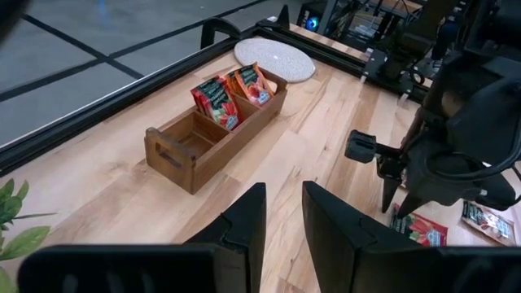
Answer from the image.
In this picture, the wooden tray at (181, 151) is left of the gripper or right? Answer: left
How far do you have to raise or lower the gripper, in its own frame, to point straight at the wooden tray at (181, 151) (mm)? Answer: down by 46 millimeters
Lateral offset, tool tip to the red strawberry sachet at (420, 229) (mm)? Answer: right by 207 millimeters
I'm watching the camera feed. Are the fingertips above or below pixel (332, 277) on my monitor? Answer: above
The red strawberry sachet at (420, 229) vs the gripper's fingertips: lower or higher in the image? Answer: lower
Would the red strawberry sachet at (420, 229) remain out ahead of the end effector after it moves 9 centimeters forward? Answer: yes
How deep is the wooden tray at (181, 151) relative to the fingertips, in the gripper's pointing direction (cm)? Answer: about 17.3 centimeters
